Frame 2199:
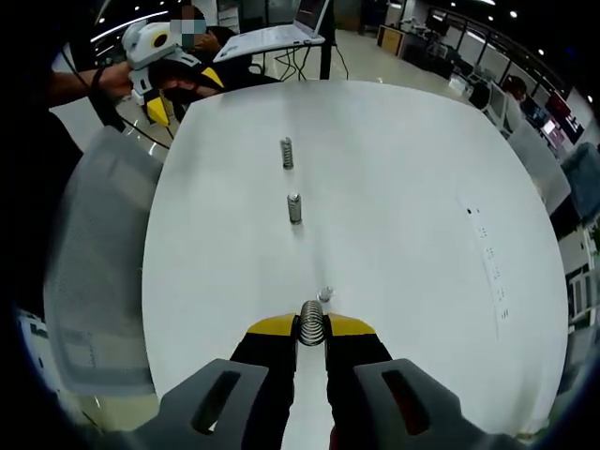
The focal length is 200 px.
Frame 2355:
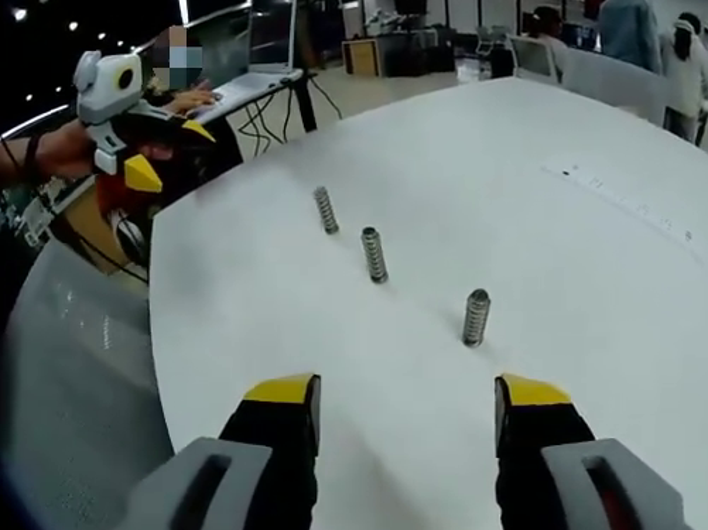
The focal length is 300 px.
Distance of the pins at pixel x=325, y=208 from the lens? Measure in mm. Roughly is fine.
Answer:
about 320 millimetres
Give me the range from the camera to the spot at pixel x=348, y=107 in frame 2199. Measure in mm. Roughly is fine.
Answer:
about 398 millimetres
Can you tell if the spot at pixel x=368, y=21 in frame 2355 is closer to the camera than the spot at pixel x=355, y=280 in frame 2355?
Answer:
no
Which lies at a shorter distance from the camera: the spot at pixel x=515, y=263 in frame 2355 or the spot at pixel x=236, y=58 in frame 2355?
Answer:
the spot at pixel x=515, y=263 in frame 2355
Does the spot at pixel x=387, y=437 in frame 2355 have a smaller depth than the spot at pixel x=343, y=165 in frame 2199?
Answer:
yes
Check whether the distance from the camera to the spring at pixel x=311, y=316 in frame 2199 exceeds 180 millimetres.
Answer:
no
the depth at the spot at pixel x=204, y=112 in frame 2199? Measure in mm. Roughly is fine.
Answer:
about 396 millimetres
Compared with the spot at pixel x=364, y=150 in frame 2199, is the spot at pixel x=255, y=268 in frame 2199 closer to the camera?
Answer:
yes
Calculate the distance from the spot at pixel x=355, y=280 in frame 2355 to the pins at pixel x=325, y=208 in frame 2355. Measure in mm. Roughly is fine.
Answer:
about 88 millimetres
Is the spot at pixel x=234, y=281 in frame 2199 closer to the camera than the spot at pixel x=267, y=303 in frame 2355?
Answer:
yes
